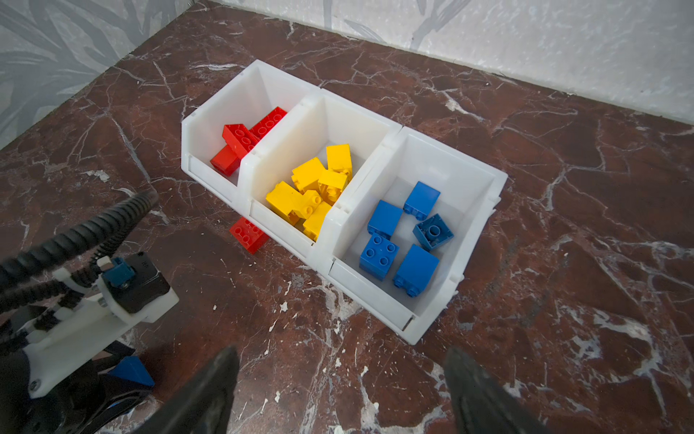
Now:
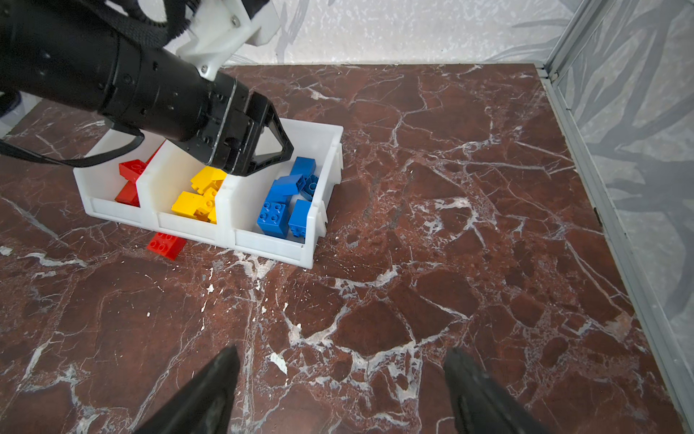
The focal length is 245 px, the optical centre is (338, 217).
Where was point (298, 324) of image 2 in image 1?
[376, 403]
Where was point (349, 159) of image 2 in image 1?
hidden
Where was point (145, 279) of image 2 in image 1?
[219, 264]
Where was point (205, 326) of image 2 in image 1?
[269, 351]
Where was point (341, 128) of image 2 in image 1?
[502, 175]
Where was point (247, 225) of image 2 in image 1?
[342, 250]
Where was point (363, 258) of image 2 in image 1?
[476, 350]
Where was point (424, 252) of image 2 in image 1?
[565, 381]
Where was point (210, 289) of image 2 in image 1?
[284, 307]
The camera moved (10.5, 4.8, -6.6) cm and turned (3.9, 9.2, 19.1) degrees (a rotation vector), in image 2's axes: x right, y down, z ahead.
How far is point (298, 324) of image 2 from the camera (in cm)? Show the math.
Match in image 1: (376, 403)
Lens distortion: small, but non-square pixels can throw off triangulation
Estimated depth: about 30.1 cm
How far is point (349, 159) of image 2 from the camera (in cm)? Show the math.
Match in image 1: hidden, so can't triangulate
Estimated depth: about 41.7 cm
